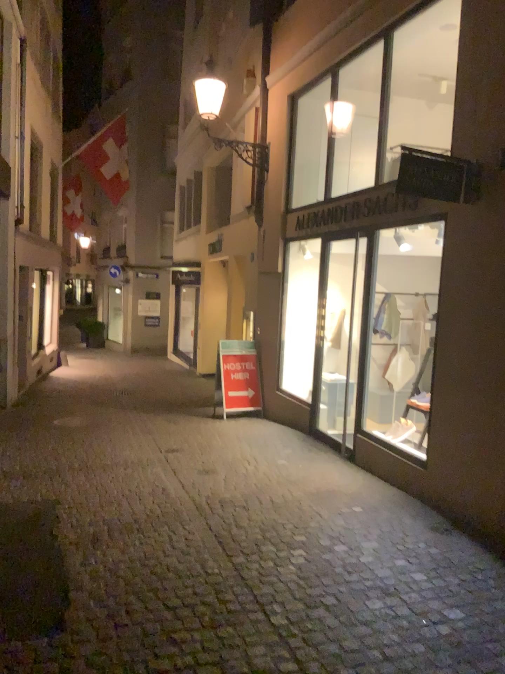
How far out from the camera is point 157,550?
12.2 ft

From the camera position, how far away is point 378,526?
4.26 metres

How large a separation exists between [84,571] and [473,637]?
2.18 m

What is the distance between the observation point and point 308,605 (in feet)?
10.1

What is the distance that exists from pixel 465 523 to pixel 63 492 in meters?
3.23

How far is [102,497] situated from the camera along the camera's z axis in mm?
4664

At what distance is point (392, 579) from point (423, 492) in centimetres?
158

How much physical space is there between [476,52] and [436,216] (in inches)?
49.2

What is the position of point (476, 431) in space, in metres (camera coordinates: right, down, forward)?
(1.71, 0.78, 4.30)

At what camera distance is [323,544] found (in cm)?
390

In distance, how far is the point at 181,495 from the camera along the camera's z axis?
4863mm

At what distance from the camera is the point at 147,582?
3266 mm

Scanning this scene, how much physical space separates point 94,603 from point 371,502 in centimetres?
258

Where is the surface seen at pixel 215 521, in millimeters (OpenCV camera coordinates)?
(-273, 1458, 4289)

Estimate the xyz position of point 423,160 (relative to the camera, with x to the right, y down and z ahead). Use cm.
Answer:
(130, -128, 426)

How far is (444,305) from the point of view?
4574 millimetres

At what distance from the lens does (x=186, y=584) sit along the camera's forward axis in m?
3.25
